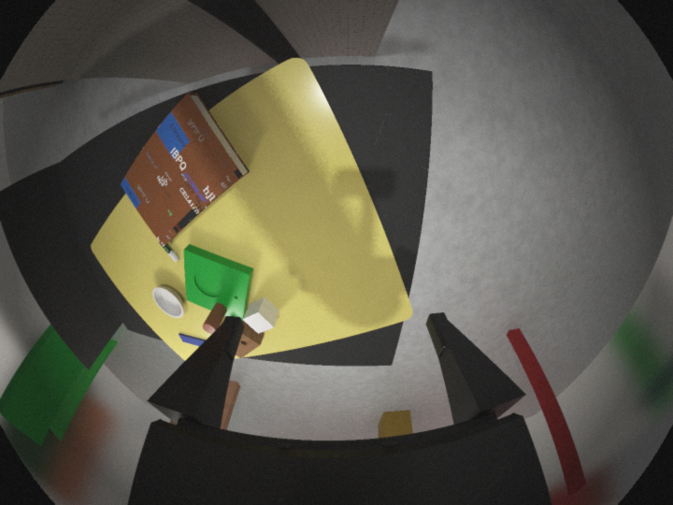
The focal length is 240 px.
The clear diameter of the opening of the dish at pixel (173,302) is 6.8 cm.
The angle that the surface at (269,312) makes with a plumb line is 0 deg.
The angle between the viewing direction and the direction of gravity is 31 deg.
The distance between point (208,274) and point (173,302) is 15.3 cm.
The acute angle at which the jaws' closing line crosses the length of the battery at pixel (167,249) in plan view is 57 deg.
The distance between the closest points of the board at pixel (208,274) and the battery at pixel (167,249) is 1.9 cm.
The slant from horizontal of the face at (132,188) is 0 deg.
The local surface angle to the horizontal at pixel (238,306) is 1 deg.
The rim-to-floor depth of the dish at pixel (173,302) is 1.5 cm.
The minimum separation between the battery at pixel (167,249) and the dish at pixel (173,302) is 7.0 cm.
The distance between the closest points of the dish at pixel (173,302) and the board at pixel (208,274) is 2.0 cm.
